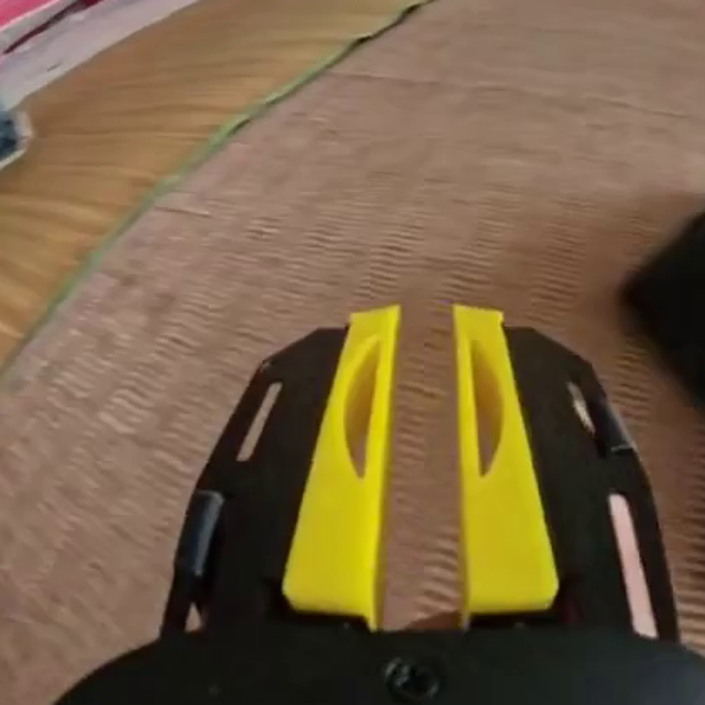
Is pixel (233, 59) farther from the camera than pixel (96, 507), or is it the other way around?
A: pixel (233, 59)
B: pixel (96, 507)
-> A
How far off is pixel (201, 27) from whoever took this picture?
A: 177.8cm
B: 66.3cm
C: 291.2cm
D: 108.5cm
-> D
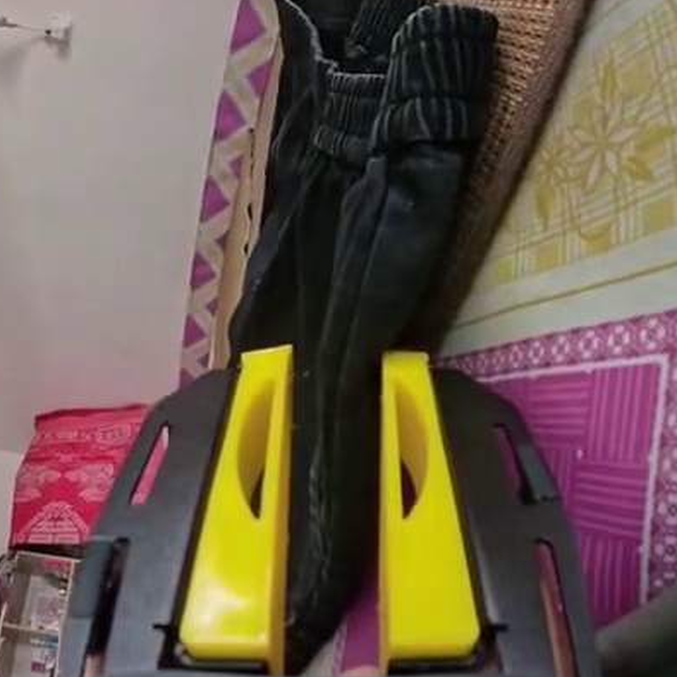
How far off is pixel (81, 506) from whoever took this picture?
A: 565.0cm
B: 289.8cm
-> B
